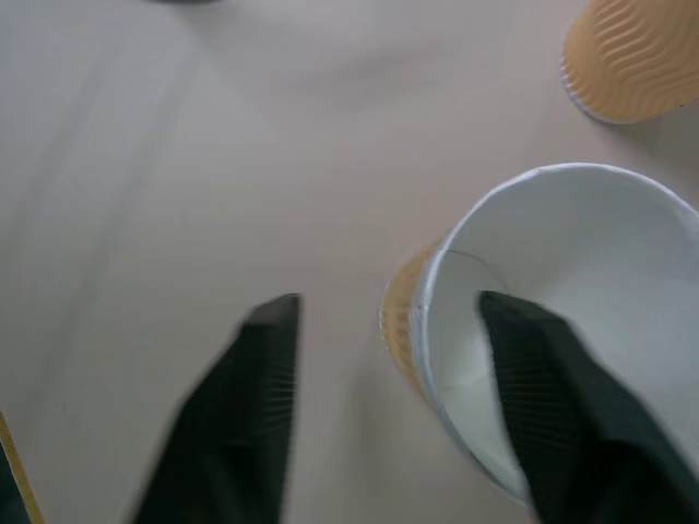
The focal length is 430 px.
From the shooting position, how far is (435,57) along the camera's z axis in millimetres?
185

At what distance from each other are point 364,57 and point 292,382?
0.475 ft

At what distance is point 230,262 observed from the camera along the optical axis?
0.547 ft

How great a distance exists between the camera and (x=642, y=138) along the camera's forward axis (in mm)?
200

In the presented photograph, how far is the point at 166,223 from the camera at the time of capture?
16.4 cm

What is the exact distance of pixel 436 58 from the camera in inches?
7.30

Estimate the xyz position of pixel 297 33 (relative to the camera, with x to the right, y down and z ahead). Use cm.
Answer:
(-1.9, -9.4, 17.7)

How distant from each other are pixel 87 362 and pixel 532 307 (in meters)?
0.152

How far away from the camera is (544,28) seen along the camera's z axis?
0.194 metres

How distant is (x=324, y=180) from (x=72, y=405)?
12.6 cm

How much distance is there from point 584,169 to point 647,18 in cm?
8.1

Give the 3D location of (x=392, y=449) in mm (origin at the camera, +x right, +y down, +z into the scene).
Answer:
(18, 69, 158)

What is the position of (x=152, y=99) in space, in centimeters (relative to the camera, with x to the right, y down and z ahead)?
(-7.5, -6.3, 16.6)

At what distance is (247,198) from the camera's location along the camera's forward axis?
169mm

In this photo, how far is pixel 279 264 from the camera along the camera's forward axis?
169 mm

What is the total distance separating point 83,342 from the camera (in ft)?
0.517

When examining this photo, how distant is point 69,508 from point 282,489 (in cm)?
12.5

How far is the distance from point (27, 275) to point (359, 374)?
0.127 m
